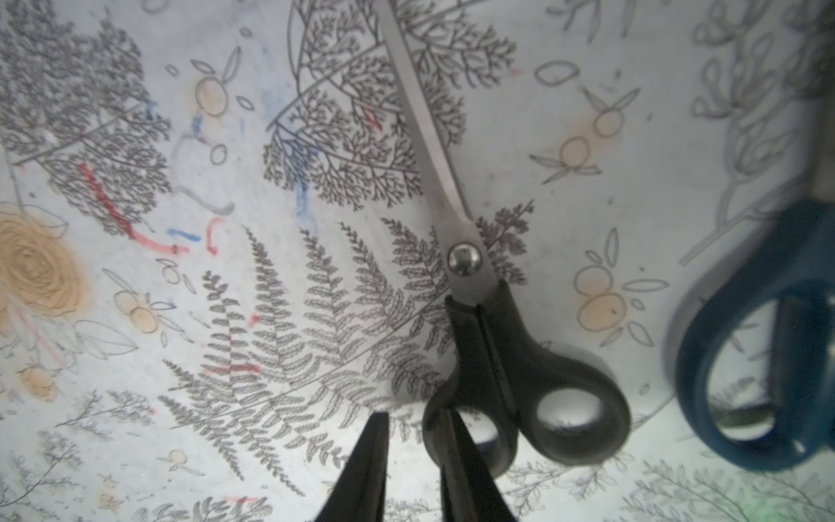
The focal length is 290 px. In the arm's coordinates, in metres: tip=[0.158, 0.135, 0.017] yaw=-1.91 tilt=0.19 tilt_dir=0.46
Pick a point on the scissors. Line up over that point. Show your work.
Scissors: pixel (506, 374)
Where the gripper would land: (418, 407)
Gap right in the image ≈ 0.027 m
Gap up in the image ≈ 0.019 m
Image right, in the arm's axes = (cos(yaw), sin(yaw)) = (cos(-1.91), sin(-1.91)) = (-0.333, -0.943)
Image up, in the arm's axes = (-sin(yaw), cos(yaw)) = (0.943, -0.333)
Move = gap right × image right + gap up × image up = 0.027 × (-0.333, -0.943) + 0.019 × (0.943, -0.333) = (0.009, -0.032) m
Goal = tip + move = (0.158, 0.135) + (0.009, -0.032) = (0.167, 0.103) m
Distance to move = √(0.009² + (-0.032)²) = 0.033 m
Lined up before the move (within 0.02 m)? 0.033 ≥ 0.02, so no
